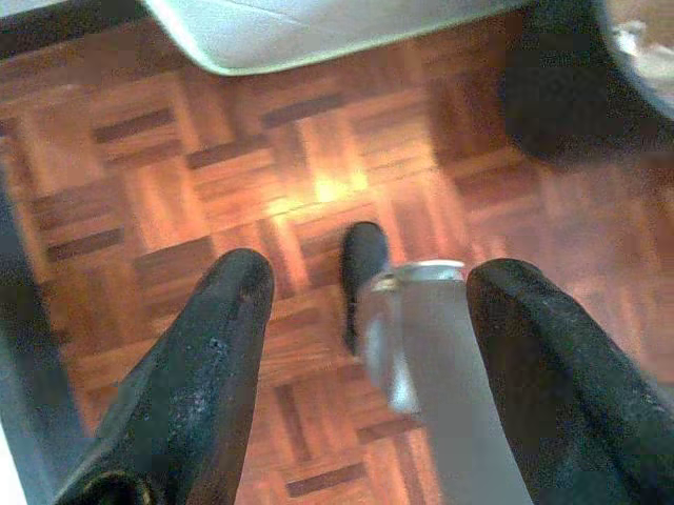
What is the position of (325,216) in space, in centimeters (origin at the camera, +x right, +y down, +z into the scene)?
(-2.1, -5.6, 63.7)

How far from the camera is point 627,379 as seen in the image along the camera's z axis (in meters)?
0.060

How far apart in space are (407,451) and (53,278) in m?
0.601

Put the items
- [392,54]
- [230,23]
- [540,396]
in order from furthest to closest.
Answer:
[392,54] → [230,23] → [540,396]

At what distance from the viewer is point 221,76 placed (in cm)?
63.0

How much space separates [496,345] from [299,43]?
1.849 ft

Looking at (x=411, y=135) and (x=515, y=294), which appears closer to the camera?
(x=515, y=294)

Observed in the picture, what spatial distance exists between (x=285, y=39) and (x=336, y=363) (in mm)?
459

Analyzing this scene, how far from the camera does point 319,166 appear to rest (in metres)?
0.636

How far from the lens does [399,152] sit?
63.2 cm

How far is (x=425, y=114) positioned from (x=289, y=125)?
0.205 m

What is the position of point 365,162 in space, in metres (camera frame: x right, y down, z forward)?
(0.039, -0.136, 0.634)

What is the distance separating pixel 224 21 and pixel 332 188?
259mm

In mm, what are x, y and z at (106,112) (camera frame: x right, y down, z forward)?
(-353, -215, 638)

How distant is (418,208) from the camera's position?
63.4cm

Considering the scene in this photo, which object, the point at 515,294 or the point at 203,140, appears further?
the point at 203,140

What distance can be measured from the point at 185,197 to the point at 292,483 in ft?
1.543

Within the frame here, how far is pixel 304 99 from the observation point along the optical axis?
0.632 m

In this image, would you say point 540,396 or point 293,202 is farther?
point 293,202

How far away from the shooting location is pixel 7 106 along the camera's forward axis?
643 mm

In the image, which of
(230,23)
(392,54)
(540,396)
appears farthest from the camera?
(392,54)

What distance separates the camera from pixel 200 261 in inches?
25.27

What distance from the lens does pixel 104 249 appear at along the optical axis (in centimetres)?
64.4
